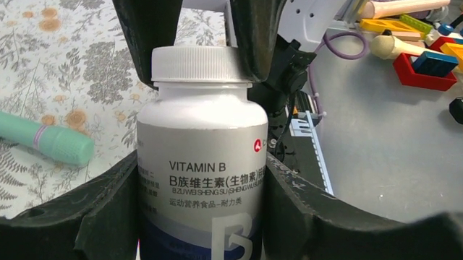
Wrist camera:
Measure the width of the white cap at (181, 63) from the image.
1.2 cm
how long is the thing, the white cap at (181, 63)
3.1 cm
